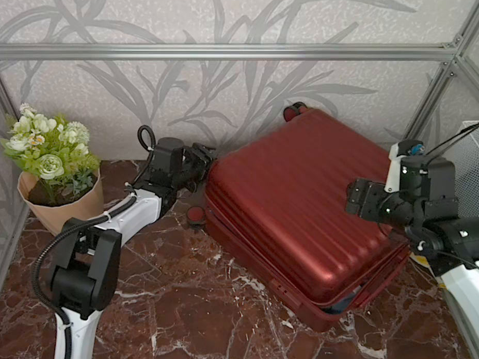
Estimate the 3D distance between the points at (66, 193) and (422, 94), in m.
1.033
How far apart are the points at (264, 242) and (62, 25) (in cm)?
71.1
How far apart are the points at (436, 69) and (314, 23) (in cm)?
37.4
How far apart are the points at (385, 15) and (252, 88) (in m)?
0.367
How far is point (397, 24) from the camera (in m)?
0.936
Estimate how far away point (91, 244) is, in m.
0.614
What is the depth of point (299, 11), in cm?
91.4
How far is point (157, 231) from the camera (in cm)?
106.8
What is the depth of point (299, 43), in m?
0.969
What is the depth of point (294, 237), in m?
0.799
